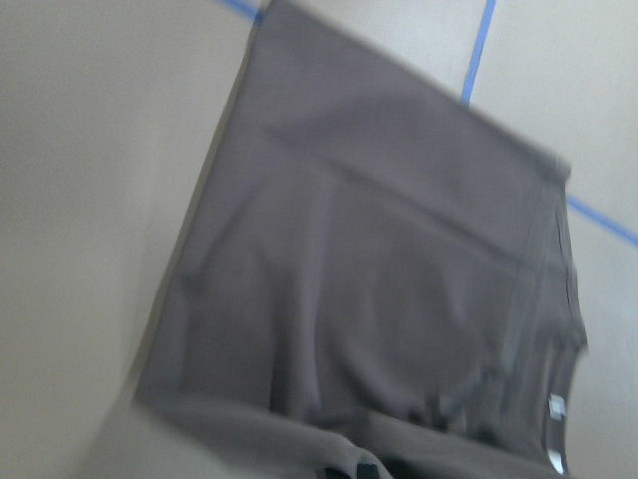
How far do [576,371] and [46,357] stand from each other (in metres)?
0.455

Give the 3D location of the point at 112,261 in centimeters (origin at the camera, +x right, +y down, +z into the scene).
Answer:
(-13.5, 1.3, 30.1)

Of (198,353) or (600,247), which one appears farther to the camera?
(600,247)

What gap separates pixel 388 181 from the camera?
1.246ft

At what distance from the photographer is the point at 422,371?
0.378m

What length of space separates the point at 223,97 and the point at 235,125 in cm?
2.2

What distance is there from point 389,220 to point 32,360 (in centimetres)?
26.8

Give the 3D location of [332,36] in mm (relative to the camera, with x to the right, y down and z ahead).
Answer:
(10, -164, 369)

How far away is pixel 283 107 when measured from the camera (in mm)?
349

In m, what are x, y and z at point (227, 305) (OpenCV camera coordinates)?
(-0.064, 0.044, 0.322)

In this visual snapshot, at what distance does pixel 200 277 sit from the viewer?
0.319 m

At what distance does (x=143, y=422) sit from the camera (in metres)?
0.302

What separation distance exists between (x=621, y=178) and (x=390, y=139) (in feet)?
0.912

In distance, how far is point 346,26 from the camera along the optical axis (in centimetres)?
37.4

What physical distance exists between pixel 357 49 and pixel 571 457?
1.396 ft

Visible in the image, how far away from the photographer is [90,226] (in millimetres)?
298

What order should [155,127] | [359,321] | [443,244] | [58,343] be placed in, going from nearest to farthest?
1. [58,343]
2. [155,127]
3. [359,321]
4. [443,244]

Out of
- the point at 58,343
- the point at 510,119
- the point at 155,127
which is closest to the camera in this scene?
the point at 58,343

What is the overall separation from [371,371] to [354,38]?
26.6 cm

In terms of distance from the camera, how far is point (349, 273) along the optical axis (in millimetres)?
366

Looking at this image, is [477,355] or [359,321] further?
[477,355]

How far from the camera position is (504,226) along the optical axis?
424 millimetres

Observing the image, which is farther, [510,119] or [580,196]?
[580,196]
